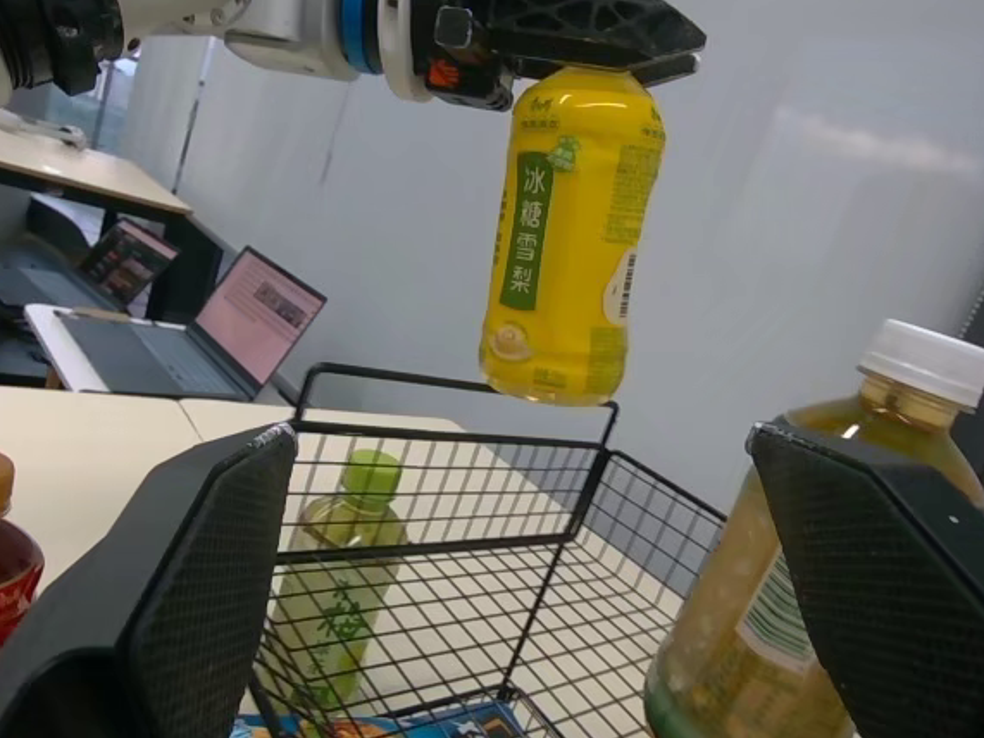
If a depth image from this camera shows near things brighter, would the laptop appear brighter than the yellow bottle at 585,159?
Answer: no
Would it be a mistake to describe the laptop as being to the left of the yellow bottle at 585,159 in this photo?
Answer: no
If the yellow bottle at 585,159 started tipping sideways toward the laptop, which side of the yellow bottle at 585,159, right or left as the camera sees it, would need a brace?
Answer: left
By the rule that equal-sized things look smaller with distance, which of two equal-sized objects at these positions would seem smallest, the laptop or the yellow bottle at 585,159?
Answer: the laptop
